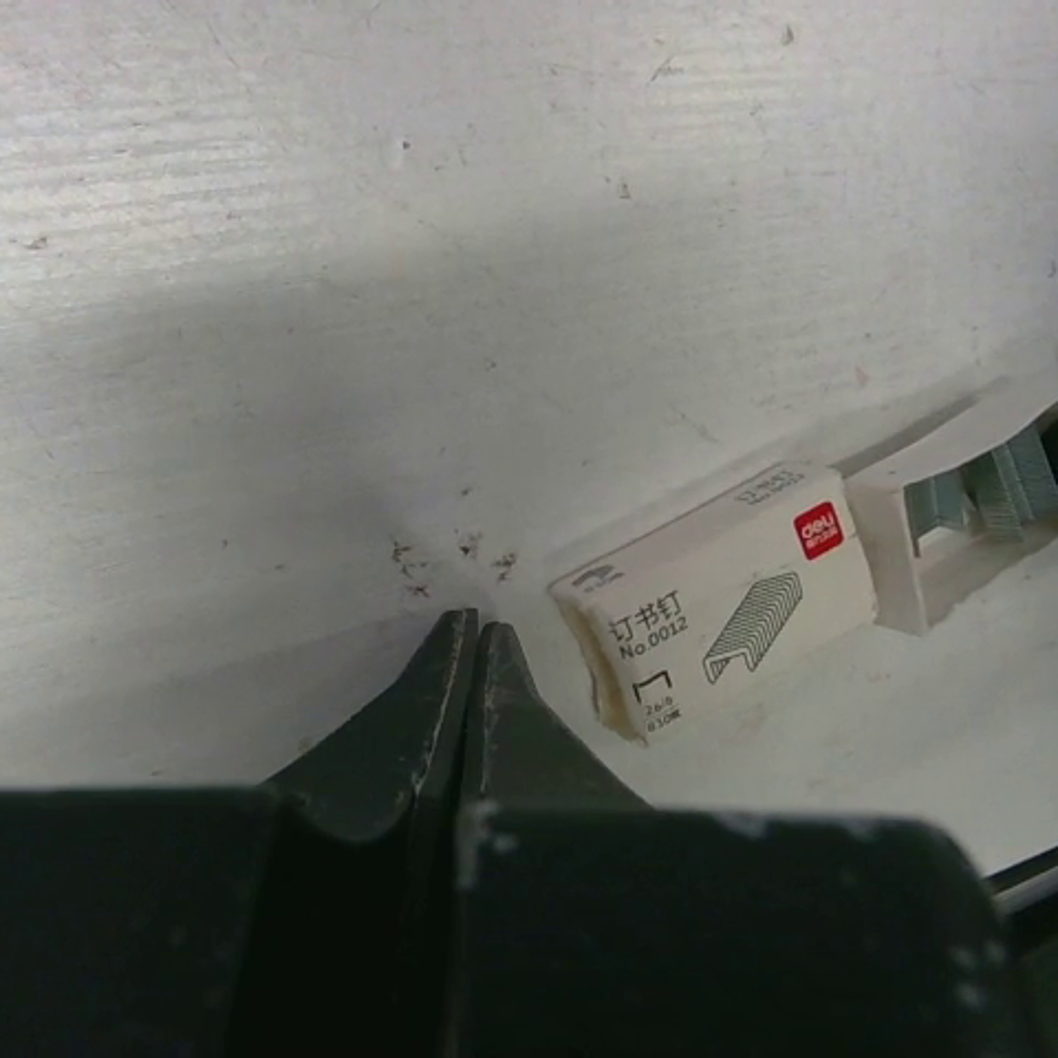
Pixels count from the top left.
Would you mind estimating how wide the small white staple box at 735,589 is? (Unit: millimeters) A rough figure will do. 32mm
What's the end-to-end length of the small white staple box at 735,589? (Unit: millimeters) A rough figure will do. 53mm
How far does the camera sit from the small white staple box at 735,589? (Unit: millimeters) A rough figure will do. 147mm
